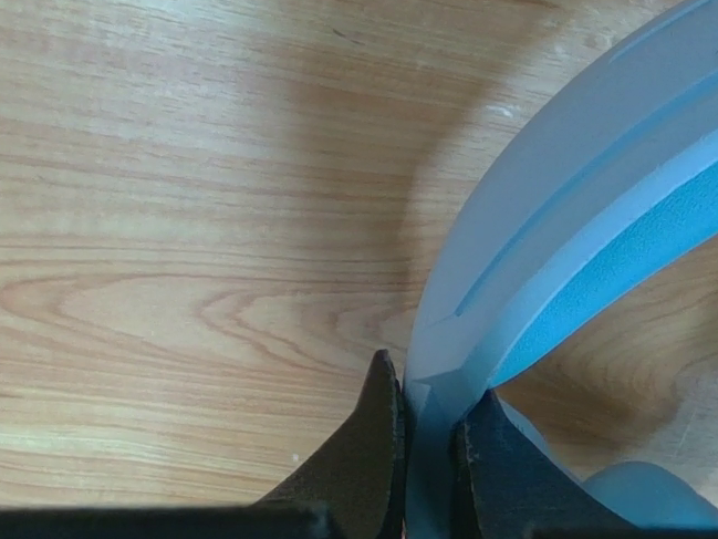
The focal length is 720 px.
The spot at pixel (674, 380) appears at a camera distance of 19.5 cm.
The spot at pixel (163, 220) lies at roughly 15.9 cm from the camera.
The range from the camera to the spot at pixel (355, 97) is 14.5 cm.
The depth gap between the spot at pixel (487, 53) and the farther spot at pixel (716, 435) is 6.8 cm.
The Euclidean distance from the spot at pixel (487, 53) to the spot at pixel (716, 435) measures 14.3 cm.
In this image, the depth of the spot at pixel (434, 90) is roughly 14.5 cm.
